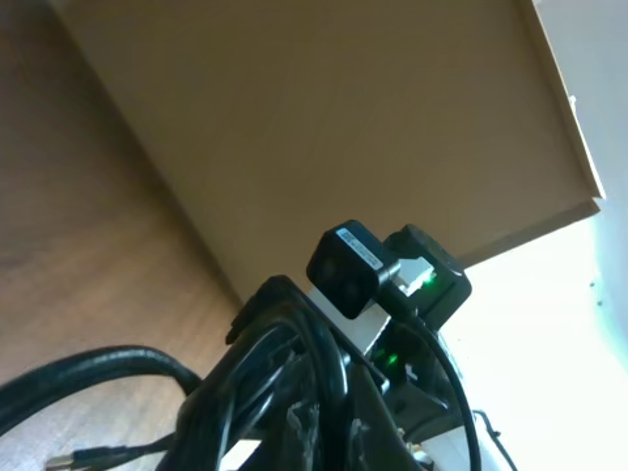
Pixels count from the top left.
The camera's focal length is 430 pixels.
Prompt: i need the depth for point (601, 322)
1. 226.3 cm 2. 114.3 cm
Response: 1

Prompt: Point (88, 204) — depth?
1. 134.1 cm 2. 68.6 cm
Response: 2

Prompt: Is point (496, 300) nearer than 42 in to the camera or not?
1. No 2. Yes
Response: 1

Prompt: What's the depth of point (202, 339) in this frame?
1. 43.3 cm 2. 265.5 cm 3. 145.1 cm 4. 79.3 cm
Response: 4

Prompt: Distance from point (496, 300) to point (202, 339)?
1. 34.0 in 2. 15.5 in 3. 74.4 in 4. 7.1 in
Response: 3

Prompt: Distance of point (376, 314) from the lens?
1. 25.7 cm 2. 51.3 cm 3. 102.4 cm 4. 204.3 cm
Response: 1

